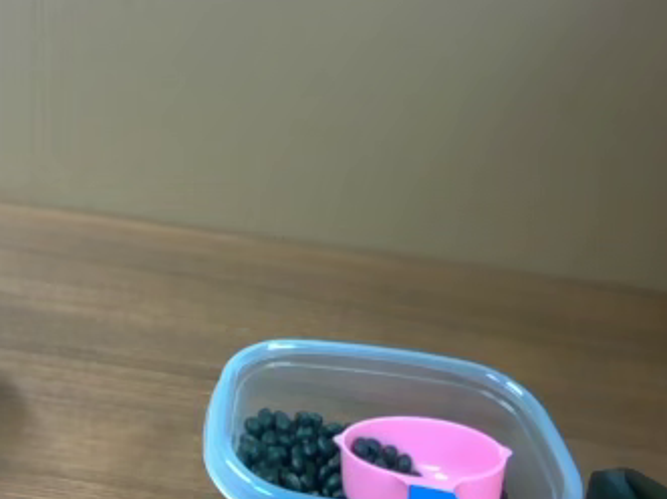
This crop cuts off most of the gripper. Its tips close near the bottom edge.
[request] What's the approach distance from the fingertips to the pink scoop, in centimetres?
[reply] 17 centimetres.
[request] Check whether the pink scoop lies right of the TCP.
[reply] Yes.
